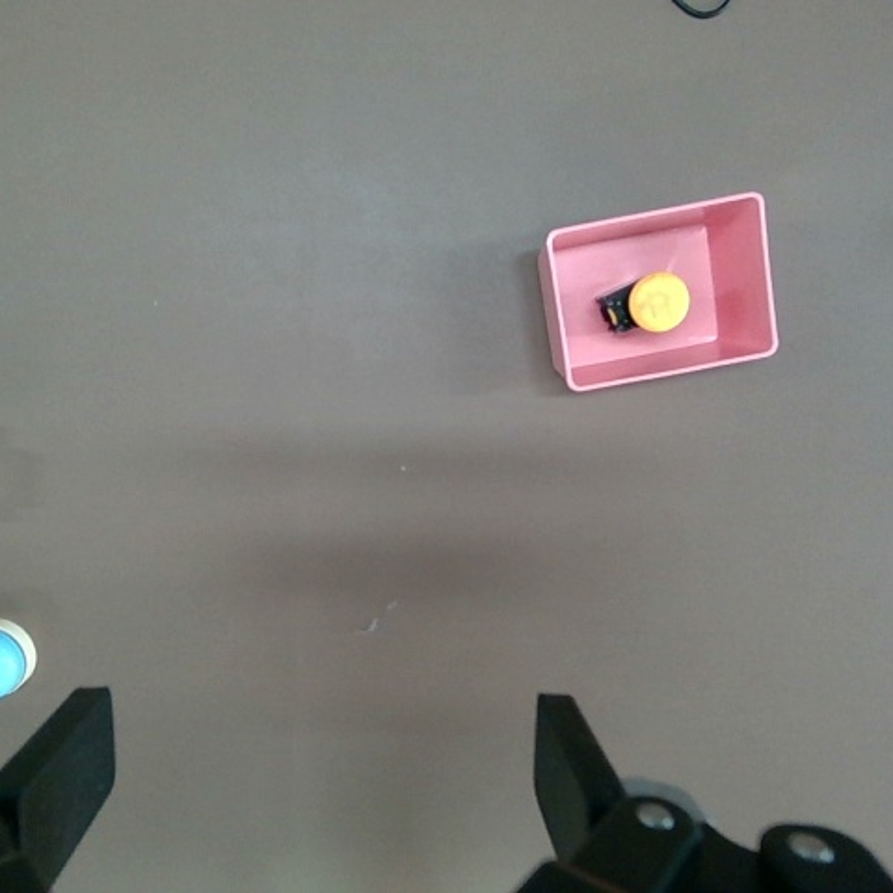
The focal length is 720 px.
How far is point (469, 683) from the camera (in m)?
0.603
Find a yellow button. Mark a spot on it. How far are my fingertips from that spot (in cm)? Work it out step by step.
Where the fingertips would meet: pixel (331, 711), depth ≈ 16.4 cm
Yellow button: pixel (661, 298), depth ≈ 46.7 cm
Forward = object depth - fingertip depth = 46.7 - 16.4 = 30.3 cm
Right of the fingertips ≈ 19.5 cm
Down from the fingertips ≈ -15.8 cm
Total distance = sqrt(forward^2 + right^2 + down^2) = sqrt(30.3^2 + 19.5^2 + (-15.8)^2) = 39.3 cm
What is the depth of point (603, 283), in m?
0.545
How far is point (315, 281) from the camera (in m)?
0.548
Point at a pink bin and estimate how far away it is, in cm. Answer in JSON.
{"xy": [711, 242], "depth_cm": 53.3}
